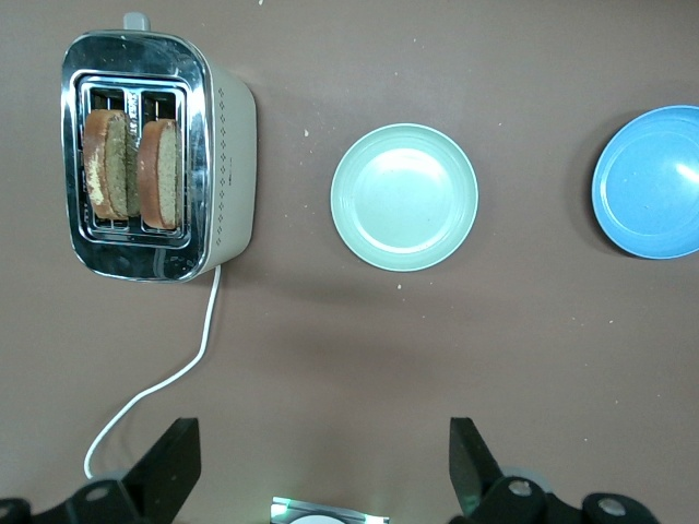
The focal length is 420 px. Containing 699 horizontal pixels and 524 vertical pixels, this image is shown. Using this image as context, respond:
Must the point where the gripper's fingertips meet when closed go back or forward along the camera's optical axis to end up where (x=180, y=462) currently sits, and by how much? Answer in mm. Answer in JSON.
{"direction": "back", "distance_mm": 30}

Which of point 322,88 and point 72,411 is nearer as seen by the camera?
point 322,88

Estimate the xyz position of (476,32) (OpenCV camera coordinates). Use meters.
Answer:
(0.162, -0.307, 0.550)

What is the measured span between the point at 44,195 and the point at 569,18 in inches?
30.44

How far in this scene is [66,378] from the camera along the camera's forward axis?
679mm

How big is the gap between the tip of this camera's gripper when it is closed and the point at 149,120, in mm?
396

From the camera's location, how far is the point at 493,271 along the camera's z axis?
60.9 cm

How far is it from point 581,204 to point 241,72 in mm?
502

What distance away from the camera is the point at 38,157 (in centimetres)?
61.2

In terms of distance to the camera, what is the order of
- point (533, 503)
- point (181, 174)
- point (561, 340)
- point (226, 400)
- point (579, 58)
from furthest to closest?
point (226, 400) > point (561, 340) > point (579, 58) > point (181, 174) > point (533, 503)

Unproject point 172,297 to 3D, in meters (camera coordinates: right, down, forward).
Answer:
(-0.276, 0.047, 0.642)

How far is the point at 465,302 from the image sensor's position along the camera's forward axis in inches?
24.41

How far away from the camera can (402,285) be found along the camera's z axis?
62.0 cm

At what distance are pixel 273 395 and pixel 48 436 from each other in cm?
39.5

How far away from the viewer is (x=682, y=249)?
568 millimetres

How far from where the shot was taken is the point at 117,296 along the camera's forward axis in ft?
2.120

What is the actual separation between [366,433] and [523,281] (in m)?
0.338

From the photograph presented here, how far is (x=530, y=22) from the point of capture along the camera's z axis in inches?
21.43

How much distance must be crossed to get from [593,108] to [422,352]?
411 mm

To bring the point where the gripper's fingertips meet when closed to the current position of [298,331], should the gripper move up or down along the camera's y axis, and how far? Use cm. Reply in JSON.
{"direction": "down", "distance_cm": 3.6}

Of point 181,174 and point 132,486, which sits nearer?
point 132,486

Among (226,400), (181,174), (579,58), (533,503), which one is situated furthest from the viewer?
(226,400)

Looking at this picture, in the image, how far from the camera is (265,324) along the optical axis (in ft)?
2.108

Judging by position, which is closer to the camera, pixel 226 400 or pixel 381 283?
pixel 381 283

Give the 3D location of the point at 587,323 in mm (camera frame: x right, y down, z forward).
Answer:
(343, 84, 616)

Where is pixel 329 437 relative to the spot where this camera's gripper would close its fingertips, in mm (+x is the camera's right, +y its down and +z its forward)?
(-28, 210, 510)

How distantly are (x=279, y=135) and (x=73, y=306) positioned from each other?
0.417m
